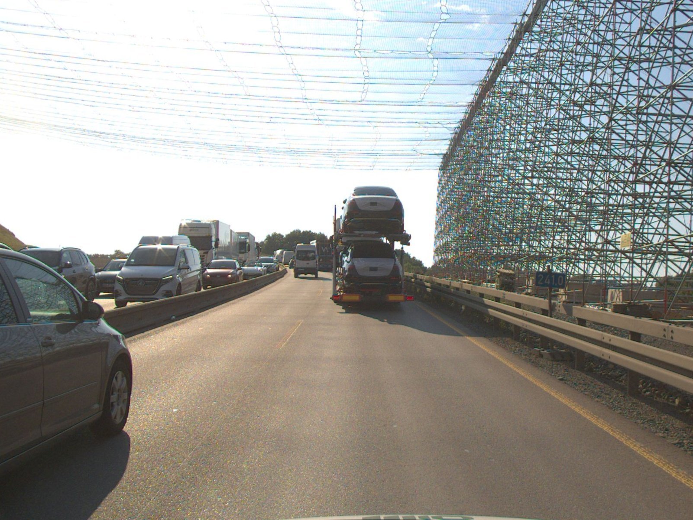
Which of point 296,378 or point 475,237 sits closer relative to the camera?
point 296,378

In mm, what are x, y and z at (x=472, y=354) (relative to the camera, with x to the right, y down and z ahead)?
(2094, 1497, 11575)

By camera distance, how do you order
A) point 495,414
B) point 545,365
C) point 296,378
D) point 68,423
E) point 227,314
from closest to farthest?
point 68,423 → point 495,414 → point 296,378 → point 545,365 → point 227,314

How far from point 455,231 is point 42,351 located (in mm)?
71624

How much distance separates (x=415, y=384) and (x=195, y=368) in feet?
10.6

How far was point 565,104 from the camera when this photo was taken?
35.6 m

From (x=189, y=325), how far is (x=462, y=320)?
6917 mm

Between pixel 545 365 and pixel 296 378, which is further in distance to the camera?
pixel 545 365

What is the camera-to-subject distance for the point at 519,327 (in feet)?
46.7

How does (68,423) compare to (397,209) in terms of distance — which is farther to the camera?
(397,209)

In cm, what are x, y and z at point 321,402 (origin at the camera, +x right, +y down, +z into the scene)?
(-27, 147, 759)

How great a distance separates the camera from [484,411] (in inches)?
284

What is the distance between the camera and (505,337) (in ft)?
46.7

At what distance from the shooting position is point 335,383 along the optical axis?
887 centimetres

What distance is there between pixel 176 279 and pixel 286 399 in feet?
49.9

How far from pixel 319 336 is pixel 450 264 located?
211 ft

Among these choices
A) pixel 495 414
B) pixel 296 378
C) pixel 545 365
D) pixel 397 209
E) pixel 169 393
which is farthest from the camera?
pixel 397 209

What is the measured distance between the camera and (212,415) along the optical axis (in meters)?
6.94

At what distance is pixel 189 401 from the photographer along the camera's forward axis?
763 cm

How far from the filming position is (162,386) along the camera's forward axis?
27.5 feet

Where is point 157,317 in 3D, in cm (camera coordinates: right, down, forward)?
(-440, 129, 1660)

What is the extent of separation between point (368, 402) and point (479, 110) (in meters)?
54.7

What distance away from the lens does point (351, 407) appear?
7.33 meters
